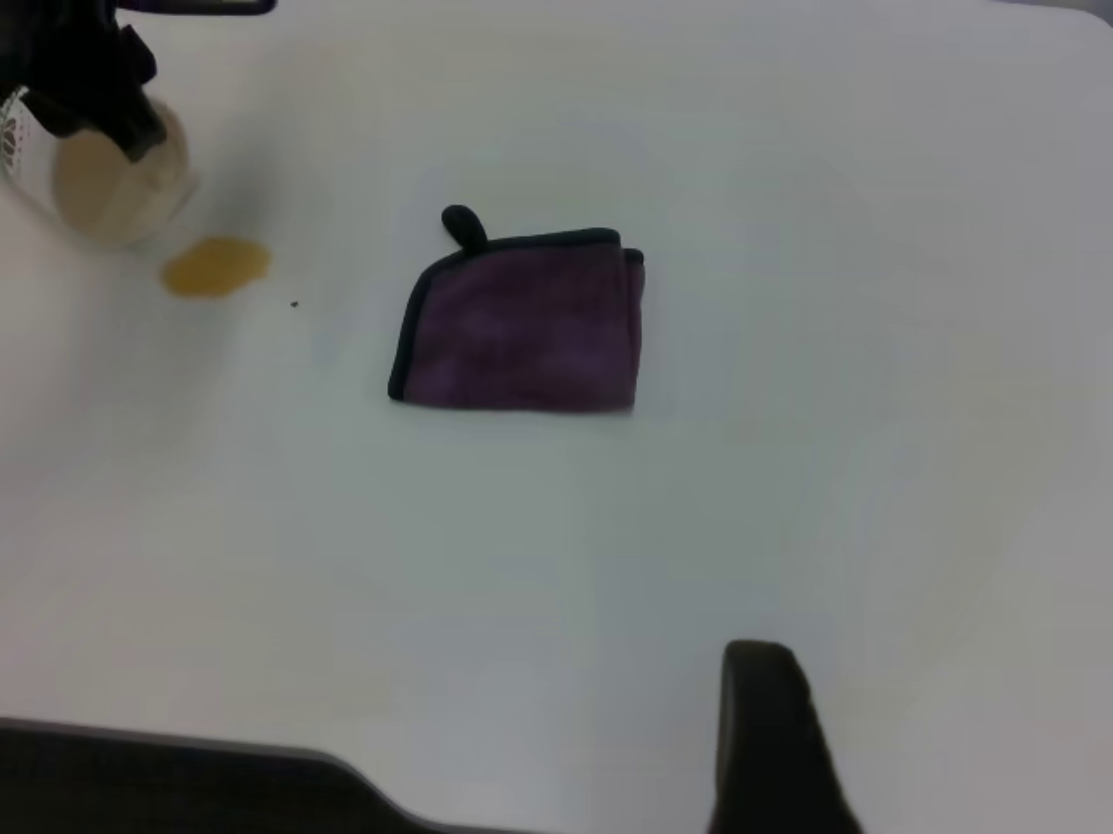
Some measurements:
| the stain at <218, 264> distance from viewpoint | 61.1 cm |
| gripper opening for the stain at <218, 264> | 5.7 cm |
